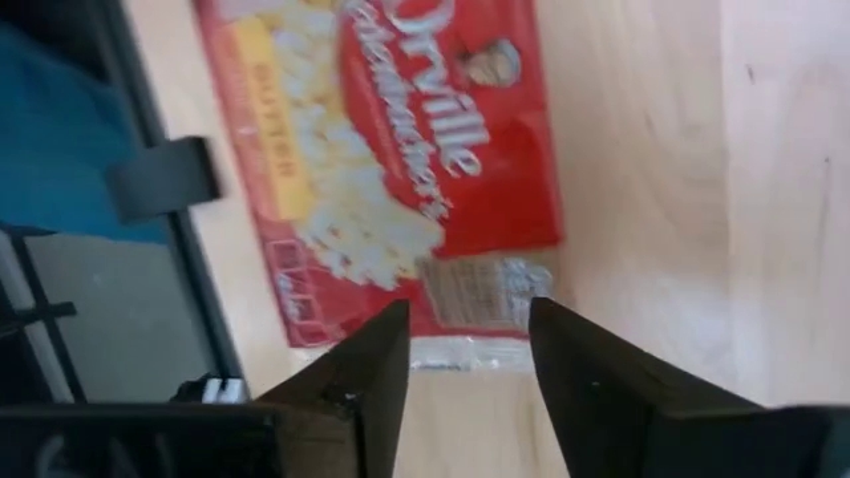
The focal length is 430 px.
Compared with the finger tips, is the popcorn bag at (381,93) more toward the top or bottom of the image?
top

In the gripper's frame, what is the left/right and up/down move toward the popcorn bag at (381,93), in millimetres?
left: 24 and up: 52

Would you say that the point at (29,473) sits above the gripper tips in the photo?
no

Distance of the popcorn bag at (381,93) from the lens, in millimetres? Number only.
126

